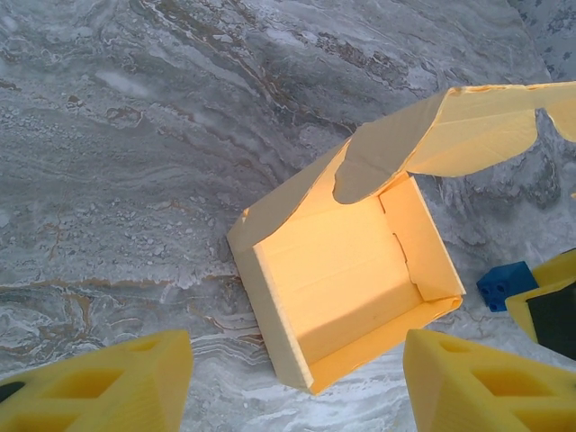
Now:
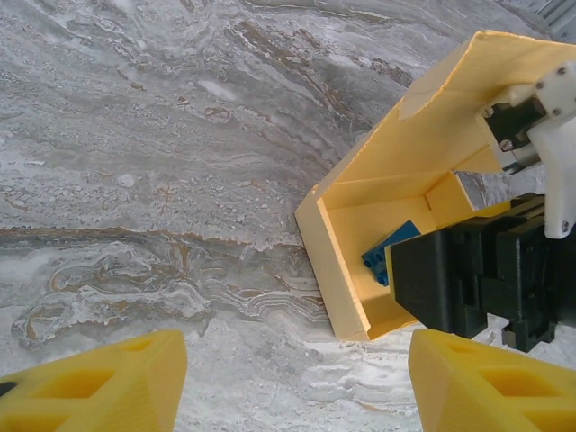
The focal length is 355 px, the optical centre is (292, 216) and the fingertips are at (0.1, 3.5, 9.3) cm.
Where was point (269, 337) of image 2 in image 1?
[199, 393]
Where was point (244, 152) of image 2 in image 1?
[161, 164]
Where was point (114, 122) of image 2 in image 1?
out of view
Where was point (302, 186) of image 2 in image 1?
[236, 200]
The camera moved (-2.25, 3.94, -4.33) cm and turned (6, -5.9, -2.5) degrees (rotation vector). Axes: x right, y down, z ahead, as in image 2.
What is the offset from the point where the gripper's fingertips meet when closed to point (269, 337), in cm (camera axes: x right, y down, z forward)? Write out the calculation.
Match in image 1: (199, 393)
Lens distortion: small
With the camera's turn undone = (199, 393) rotated by (-6, 5.9, 2.5) degrees = (224, 434)
Parallax in y = 434 - 337 = 97 px
Pixels from centre = 434 - 216 = 218 px
Depth = (focal length * move down - pixels from centre * move ahead) / parallax = (355 * 3.94 - 218 * (-4.33)) / 97 = (1398.7 - (-943.94)) / 97 = 2342.64 / 97 = 24.2 cm
Right of the camera = (x - centre x) * depth / focal length = (269 - 292) * 24.2 / 355 = -1.6 cm
Down from the camera = (y - centre y) * depth / focal length = (337 - 216) * 24.2 / 355 = 8.2 cm
From the fingertips = (right, down, depth) - fingertips = (-1.6, 8.2, 24.2) - (0.1, 3.5, 9.3) = (-1.7, 4.7, 14.9) cm
Between the fingers? no
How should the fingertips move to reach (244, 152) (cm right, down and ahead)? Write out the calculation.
Match in image 1: (161, 164)
Lens distortion: small
With the camera's turn undone = (161, 164) rotated by (-6, 5.9, 2.5) degrees = (204, 198)
Parallax in y = 198 - 152 = 46 px
Pixels from centre = 198 - 216 = -18 px
Depth = (focal length * move down - pixels from centre * move ahead) / parallax = (355 * 3.94 - (-18) * (-4.33)) / 46 = (1398.7 - 77.94) / 46 = 1320.76 / 46 = 28.7 cm
Right of the camera = (x - centre x) * depth / focal length = (244 - 292) * 28.7 / 355 = -3.9 cm
Down from the camera = (y - centre y) * depth / focal length = (152 - 216) * 28.7 / 355 = -5.2 cm
From the fingertips = (right, down, depth) - fingertips = (-3.9, -5.2, 28.7) - (0.1, 3.5, 9.3) = (-4.0, -8.7, 19.4) cm
Between the fingers? no
